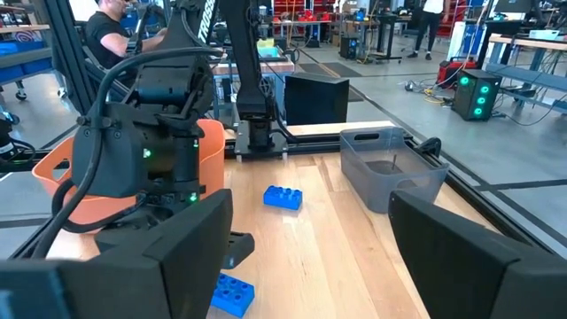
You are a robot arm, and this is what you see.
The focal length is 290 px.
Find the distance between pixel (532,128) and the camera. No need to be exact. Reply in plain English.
The estimated depth of pixel (532,128) from the camera is 3.0 m.
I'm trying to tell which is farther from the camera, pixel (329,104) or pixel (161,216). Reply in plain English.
Out of pixel (329,104) and pixel (161,216), the one further from the camera is pixel (329,104).
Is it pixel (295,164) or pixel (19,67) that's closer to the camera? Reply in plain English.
Pixel (295,164) and pixel (19,67) differ in depth, and the closer of them is pixel (295,164).
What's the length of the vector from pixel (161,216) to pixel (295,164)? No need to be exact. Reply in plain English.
The segment joining pixel (161,216) and pixel (295,164) has a length of 0.4 m.
